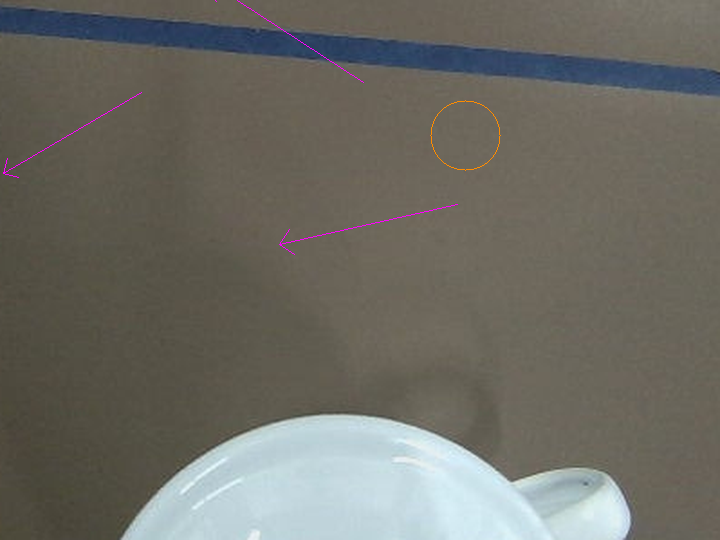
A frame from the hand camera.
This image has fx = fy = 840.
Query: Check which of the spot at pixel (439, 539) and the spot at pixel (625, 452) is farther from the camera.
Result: the spot at pixel (625, 452)
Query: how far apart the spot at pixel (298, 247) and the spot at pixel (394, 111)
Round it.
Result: 6 centimetres
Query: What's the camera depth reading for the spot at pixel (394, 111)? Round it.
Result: 30 centimetres
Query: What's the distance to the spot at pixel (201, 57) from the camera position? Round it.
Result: 30 centimetres
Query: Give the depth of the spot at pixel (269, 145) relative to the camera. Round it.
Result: 30 centimetres
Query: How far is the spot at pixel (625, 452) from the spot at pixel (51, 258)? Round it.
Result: 21 centimetres
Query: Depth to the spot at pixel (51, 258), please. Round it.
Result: 29 centimetres
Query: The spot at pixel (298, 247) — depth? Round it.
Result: 30 centimetres
